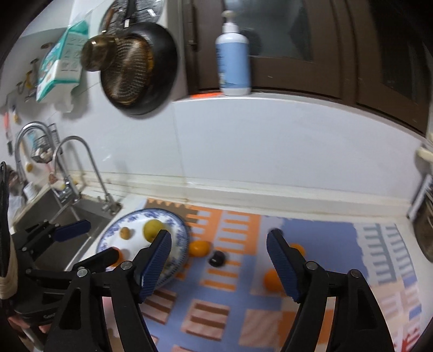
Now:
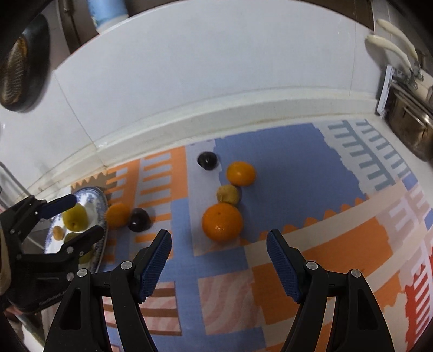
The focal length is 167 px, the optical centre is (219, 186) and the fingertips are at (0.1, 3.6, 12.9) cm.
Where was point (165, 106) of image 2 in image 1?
[257, 179]
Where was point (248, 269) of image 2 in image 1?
[280, 311]
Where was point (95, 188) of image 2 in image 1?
[177, 216]
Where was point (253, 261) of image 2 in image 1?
[285, 308]
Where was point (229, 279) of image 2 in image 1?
[266, 314]
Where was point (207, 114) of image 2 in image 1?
[284, 197]
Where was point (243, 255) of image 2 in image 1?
[280, 302]
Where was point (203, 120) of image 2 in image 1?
[279, 200]
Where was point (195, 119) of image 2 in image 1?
[274, 198]
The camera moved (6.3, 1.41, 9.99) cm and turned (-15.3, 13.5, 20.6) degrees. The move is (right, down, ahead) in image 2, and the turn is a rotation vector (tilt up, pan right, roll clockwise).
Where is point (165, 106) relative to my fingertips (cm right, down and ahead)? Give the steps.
Match in image 1: (257, 179)
Lens distortion: too large to triangulate
Depth by eye ~ 25.2 cm
Right of the camera ~ -9.1 cm
Down from the camera ~ -13.7 cm
From the fingertips = (right, down, depth) - fingertips = (-9.1, -13.7, 25.2) - (0.1, 3.6, 12.9) = (-9.2, -17.3, 12.3) cm
Between the fingers? no
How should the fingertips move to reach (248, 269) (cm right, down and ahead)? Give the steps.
Match in image 1: (280, 311)
Lens distortion: too large to triangulate
Depth by eye ~ 14.8 cm
Right of the camera ~ 2.9 cm
Down from the camera ~ 8.2 cm
From the fingertips = (right, down, depth) - fingertips = (2.9, 8.2, 14.8) - (0.1, 3.6, 12.9) = (2.8, 4.6, 1.9) cm
Between the fingers? no
